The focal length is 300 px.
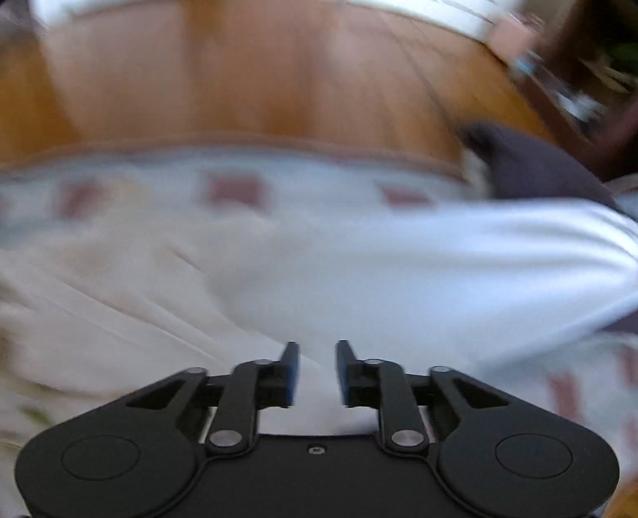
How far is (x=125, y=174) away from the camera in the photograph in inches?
13.73

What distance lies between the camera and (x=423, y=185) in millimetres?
421

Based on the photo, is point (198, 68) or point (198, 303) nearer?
point (198, 303)

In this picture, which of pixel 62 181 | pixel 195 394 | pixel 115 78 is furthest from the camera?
pixel 115 78

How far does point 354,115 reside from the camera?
48.2 cm

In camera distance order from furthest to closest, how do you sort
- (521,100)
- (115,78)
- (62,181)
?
1. (521,100)
2. (115,78)
3. (62,181)

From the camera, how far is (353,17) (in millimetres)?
807

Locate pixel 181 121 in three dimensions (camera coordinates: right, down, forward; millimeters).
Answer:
(-210, -215, 414)

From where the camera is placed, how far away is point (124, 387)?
22.9cm

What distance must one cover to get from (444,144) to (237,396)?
53.8 cm

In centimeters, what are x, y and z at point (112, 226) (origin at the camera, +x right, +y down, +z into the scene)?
(-24.4, -4.2, 30.9)

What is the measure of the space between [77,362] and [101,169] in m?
0.267

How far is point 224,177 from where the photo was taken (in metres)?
0.369

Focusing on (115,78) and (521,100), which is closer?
(115,78)

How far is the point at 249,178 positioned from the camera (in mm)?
374

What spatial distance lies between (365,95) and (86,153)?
0.493 m

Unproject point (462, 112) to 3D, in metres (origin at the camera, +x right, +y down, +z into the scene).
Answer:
(0.310, -0.322, 0.571)

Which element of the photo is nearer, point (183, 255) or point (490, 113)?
point (183, 255)

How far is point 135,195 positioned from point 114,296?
0.136 meters

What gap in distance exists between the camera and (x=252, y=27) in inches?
25.33

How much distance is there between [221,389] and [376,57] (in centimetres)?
78.9

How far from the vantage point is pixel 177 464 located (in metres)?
0.043

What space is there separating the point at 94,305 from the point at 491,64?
1.334 metres
